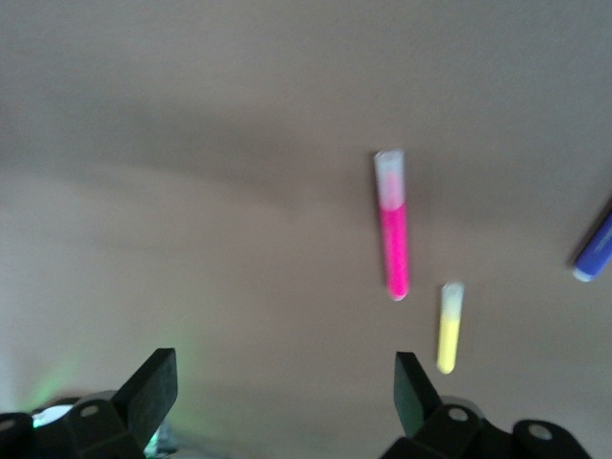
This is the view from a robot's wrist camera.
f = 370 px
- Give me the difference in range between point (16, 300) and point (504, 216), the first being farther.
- Approx. 10.7 cm
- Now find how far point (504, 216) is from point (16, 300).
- Approx. 43.3 cm
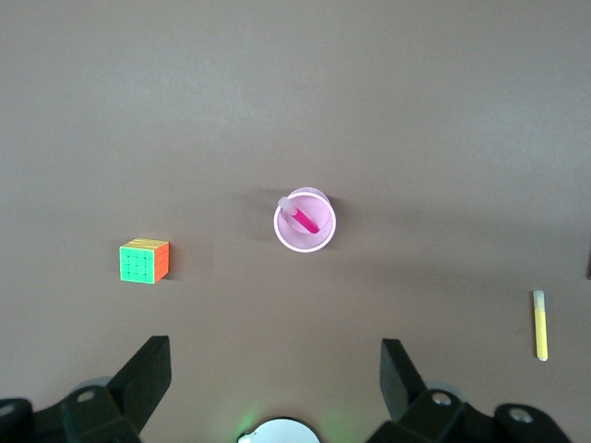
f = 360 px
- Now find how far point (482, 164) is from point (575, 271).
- Approx. 24.9 cm
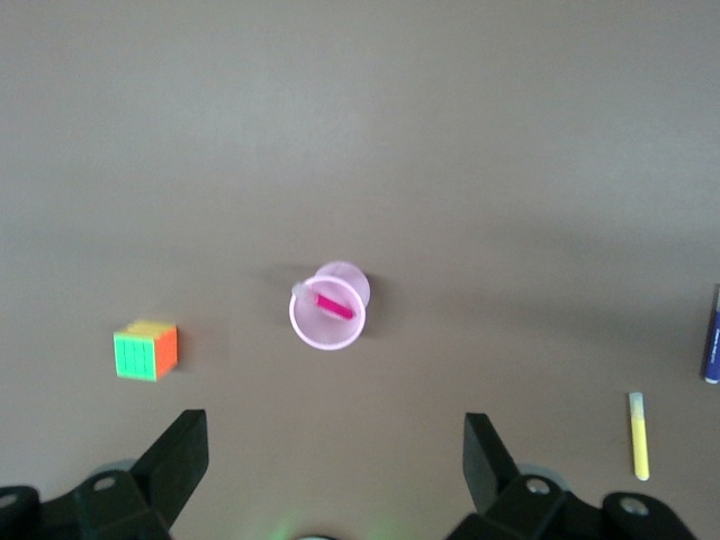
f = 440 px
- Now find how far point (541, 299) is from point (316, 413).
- Approx. 35.9 cm
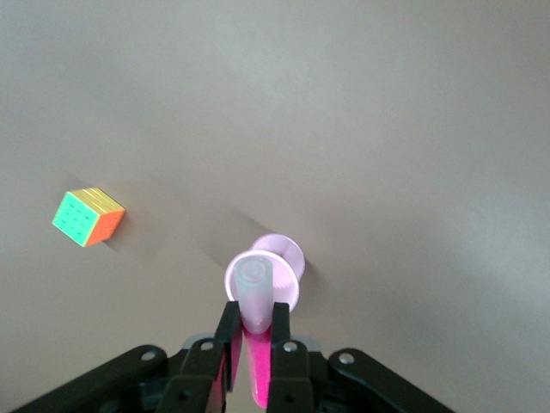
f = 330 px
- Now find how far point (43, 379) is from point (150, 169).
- Approx. 46.2 cm
